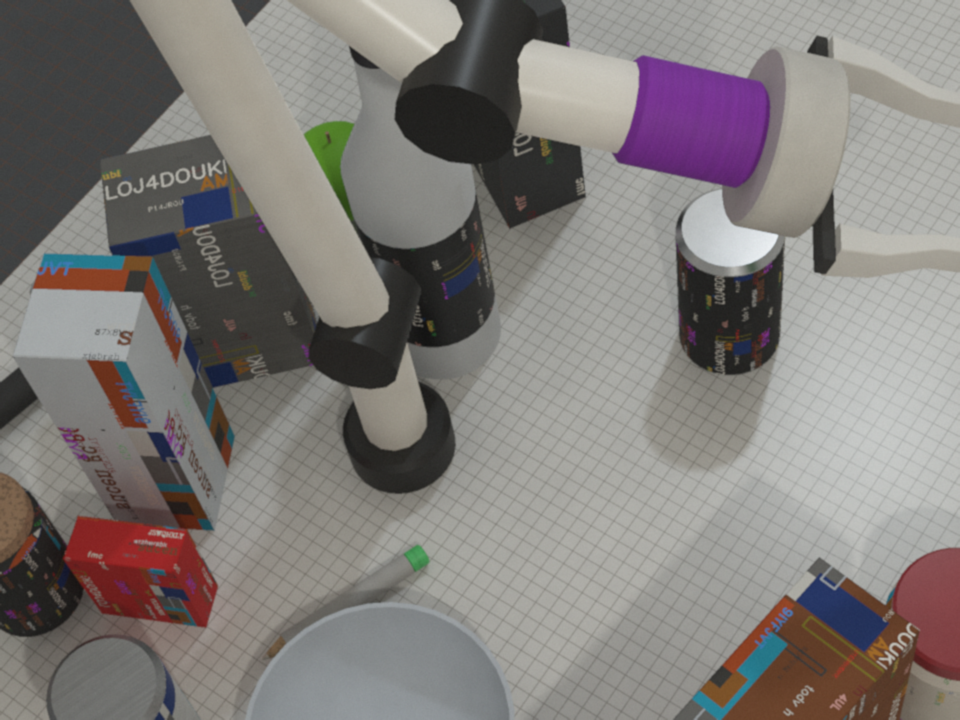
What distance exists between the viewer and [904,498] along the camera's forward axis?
111.8cm

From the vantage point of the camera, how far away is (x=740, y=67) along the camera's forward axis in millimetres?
1315

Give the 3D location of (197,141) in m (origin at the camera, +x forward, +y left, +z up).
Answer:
(1.110, 0.173, 0.134)

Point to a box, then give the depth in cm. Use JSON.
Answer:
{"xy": [210, 258], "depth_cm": 110.1}

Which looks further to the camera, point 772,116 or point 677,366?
point 677,366

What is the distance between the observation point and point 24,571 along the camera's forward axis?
42.04 inches

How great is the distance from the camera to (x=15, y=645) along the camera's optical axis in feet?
3.718

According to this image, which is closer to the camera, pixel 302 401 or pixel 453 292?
pixel 453 292

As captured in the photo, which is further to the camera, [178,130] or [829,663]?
[178,130]

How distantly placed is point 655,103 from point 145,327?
37.0 cm

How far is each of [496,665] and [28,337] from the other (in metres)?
0.321

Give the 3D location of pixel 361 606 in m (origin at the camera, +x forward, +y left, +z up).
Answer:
(1.064, 0.070, -0.145)

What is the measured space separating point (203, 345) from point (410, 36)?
464mm

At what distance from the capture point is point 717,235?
1.089 m

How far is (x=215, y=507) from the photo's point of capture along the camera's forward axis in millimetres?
1159

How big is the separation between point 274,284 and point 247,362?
85 millimetres

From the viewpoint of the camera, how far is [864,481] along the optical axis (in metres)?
1.127

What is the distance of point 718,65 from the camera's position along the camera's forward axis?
131.8cm
